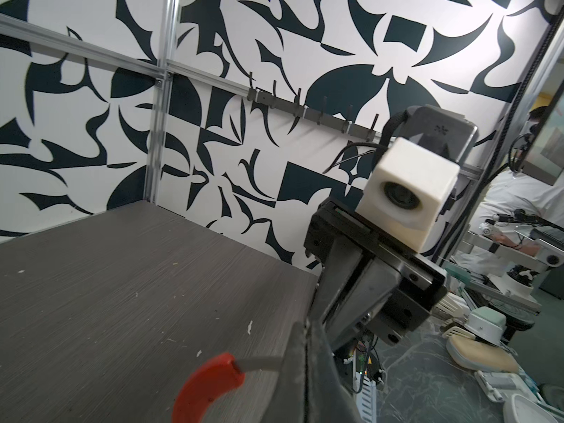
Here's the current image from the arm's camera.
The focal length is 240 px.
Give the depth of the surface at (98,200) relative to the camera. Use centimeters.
The depth is 78.5 centimeters.
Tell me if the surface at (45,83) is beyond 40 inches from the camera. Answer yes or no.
no
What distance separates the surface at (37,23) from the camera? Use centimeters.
Roughly 51.7 centimeters.
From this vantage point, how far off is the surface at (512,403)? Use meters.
Somewhere near 0.466 meters.
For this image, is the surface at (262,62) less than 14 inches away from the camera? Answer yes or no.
no
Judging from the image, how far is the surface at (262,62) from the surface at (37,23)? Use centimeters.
My estimate is 48.2 centimeters.
